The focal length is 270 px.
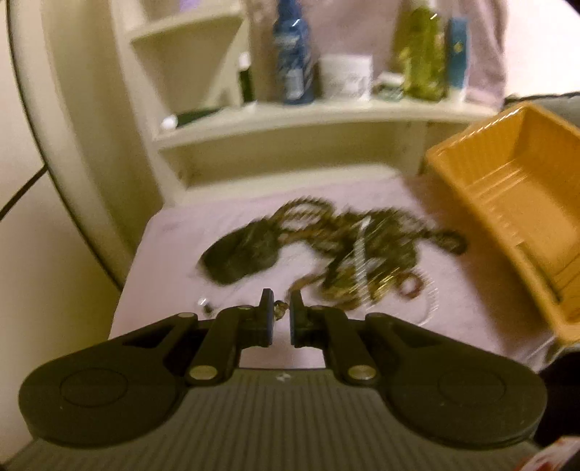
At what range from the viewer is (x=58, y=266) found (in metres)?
0.303

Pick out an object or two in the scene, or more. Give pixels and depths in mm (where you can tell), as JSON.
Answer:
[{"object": "white pearl string", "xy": [360, 266]}, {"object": "mauve plush cloth", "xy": [174, 254], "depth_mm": 253}, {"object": "small glinting earring-like trinket", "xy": [279, 311]}, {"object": "ribbed orange plastic tray", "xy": [508, 203], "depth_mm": 244}, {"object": "black wristwatch", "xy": [206, 307], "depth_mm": 202}]

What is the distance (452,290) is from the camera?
192 mm

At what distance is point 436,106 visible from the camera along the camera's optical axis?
287 millimetres

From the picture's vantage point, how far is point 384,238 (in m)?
0.197

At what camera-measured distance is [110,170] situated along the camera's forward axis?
1.179ft

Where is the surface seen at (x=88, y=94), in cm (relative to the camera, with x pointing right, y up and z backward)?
(-28.5, 19.7, -27.5)

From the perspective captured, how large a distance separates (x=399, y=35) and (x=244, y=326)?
38.9cm

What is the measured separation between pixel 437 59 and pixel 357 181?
0.674 ft

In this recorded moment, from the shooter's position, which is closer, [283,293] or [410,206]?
[283,293]

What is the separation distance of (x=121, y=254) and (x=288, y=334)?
392mm

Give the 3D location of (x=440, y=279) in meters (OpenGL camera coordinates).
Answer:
(0.133, -0.042, -0.203)

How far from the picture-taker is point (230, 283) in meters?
0.218

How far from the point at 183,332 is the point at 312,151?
1.170 feet

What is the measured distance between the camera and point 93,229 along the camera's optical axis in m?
0.380

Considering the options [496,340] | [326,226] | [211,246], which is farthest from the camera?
[326,226]

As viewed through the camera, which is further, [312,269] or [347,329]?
[312,269]

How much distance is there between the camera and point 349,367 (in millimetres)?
61
